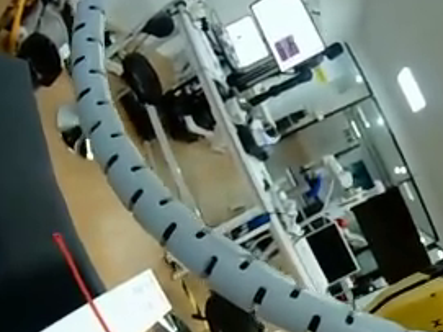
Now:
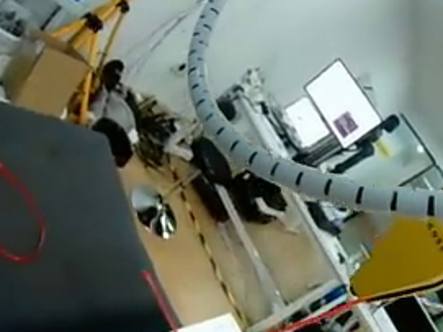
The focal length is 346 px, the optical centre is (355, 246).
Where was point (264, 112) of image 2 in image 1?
[203, 28]
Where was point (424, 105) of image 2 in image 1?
[370, 36]
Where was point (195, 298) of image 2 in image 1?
[116, 224]
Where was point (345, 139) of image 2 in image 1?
[284, 63]
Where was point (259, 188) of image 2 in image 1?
[188, 106]
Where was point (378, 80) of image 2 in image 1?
[327, 6]
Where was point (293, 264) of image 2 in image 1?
[217, 185]
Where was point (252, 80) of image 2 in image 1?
out of view
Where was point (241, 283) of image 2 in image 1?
hidden
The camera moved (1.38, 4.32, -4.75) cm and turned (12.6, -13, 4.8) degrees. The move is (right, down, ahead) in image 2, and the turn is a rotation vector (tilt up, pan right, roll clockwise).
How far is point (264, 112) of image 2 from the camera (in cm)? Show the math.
Match in image 1: (203, 28)
Lens distortion: too large to triangulate
Depth by eye ≈ 223.8 cm
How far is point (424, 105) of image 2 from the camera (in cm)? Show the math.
Match in image 1: (370, 36)
Lens distortion: too large to triangulate
Depth by eye ≈ 527.3 cm
